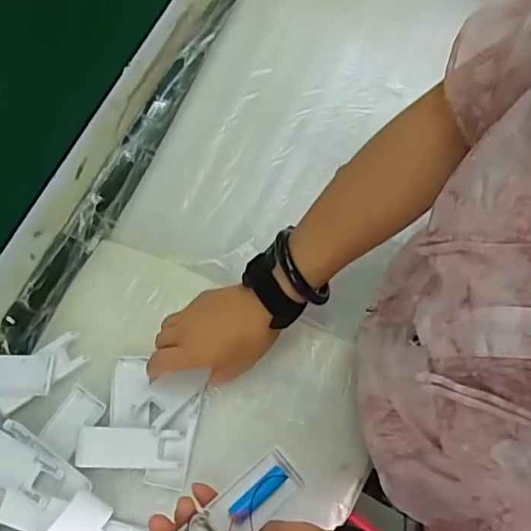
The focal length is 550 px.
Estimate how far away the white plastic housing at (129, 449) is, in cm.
53.8
